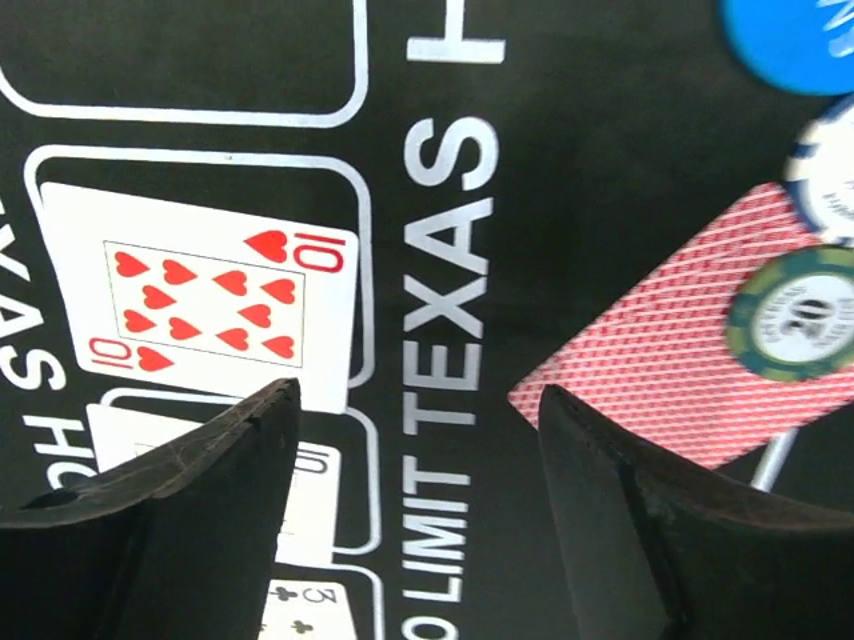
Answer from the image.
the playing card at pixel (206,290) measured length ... 0.09 meters
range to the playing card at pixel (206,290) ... 0.17 meters
